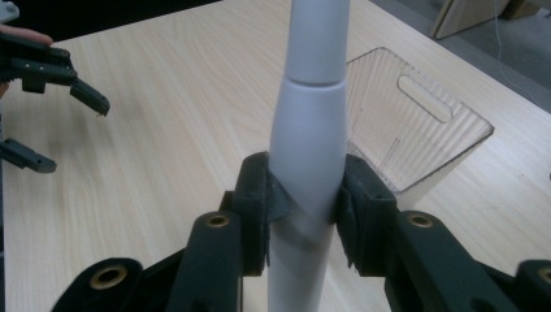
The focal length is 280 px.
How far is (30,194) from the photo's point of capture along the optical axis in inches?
11.03

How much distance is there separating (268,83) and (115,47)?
0.250 m

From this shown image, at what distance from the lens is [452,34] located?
1440 millimetres

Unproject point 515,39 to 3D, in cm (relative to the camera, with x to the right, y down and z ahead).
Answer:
(121.3, -58.7, 141.8)

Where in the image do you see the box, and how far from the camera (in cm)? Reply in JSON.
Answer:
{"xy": [416, 130], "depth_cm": 24.1}

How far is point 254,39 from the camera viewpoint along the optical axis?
445mm

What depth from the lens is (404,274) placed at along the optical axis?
67 millimetres

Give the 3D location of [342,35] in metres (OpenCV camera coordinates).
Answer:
(0.017, -0.031, 0.072)

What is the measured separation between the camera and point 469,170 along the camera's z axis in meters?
0.304

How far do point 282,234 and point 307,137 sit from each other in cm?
3.6

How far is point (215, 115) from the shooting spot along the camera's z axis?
347 millimetres

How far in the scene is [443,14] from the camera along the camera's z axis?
1.333 metres

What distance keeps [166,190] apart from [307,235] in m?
0.226

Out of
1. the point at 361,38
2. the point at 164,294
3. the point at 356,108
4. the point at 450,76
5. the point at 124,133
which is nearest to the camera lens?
the point at 164,294

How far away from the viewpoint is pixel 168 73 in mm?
393

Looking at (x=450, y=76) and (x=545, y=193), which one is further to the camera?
(x=450, y=76)

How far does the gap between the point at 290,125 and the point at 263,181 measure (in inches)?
0.71

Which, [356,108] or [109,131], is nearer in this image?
[356,108]
